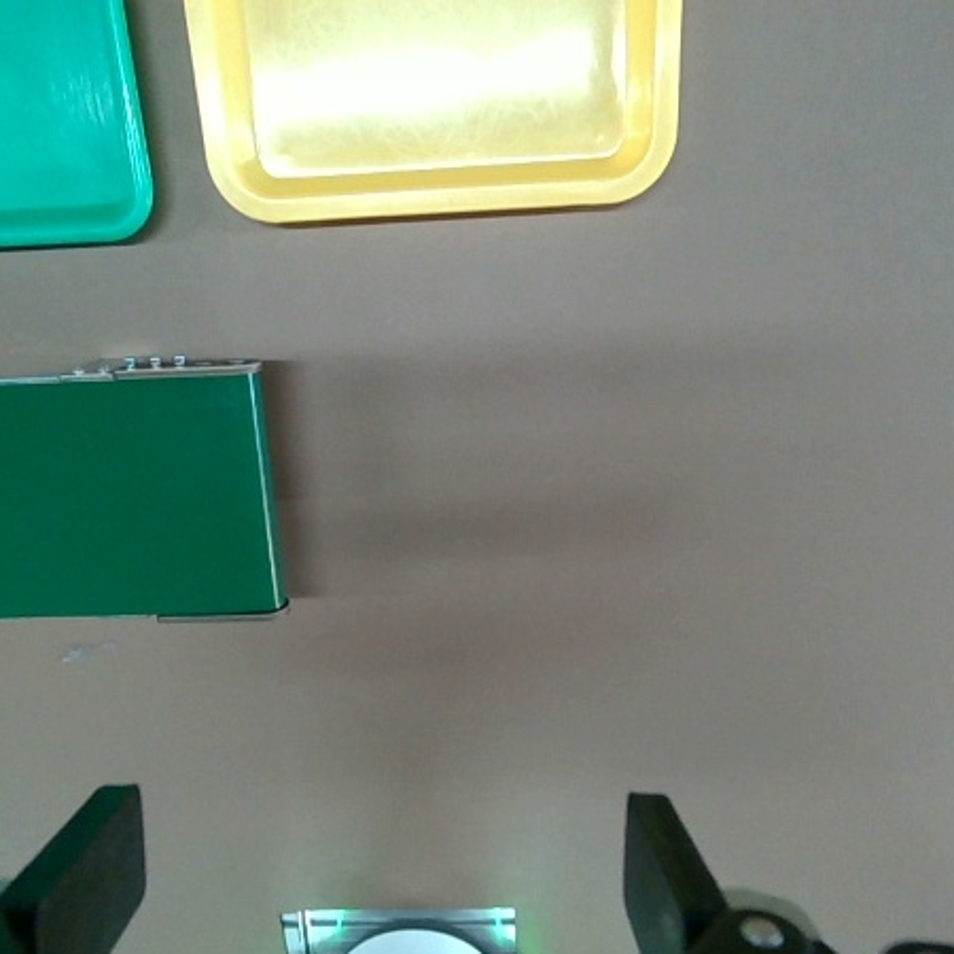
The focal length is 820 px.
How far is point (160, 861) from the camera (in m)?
0.678
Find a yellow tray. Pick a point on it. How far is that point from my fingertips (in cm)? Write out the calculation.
Where the fingertips would meet: pixel (392, 811), depth ≈ 16.4 cm
Yellow tray: pixel (344, 107), depth ≈ 47.5 cm
Forward = object depth − fingertip depth = 47.5 − 16.4 = 31.1 cm
Right of the fingertips ≈ -4.9 cm
Down from the fingertips ≈ -29.6 cm
Straight-line distance = √(forward² + right² + down²) = √(31.1² + (-4.9)² + (-29.6)²) = 43.2 cm
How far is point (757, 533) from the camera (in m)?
0.561
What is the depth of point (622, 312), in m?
0.512
